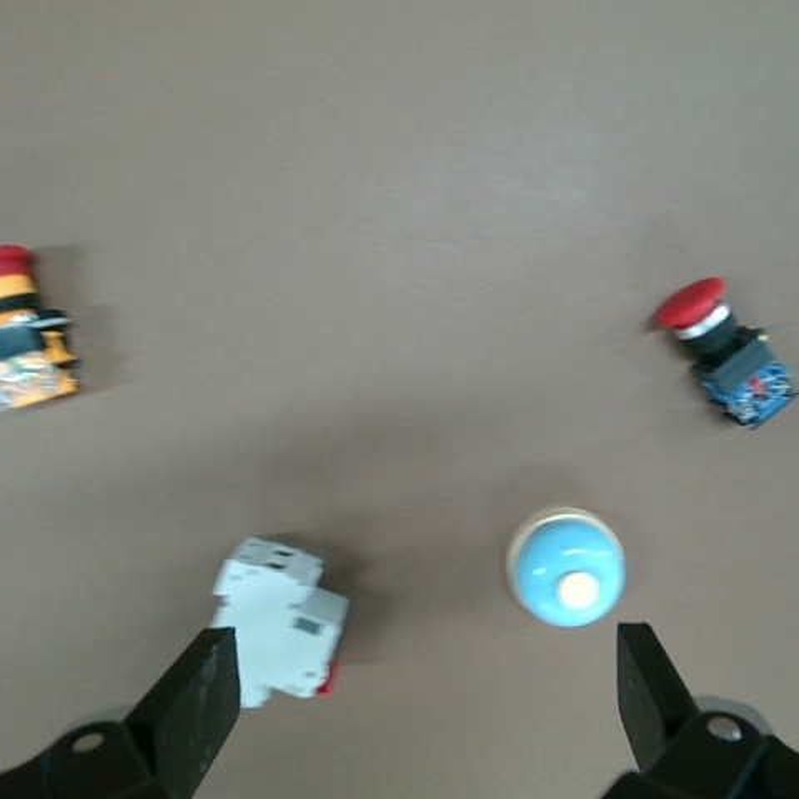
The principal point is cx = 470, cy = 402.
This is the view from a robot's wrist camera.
Question: Give the vector from the gripper fingertips to the grey-white breaker in meters, in the camera frame with x right, y up, z backward.
Answer: -0.087, -0.053, -0.168

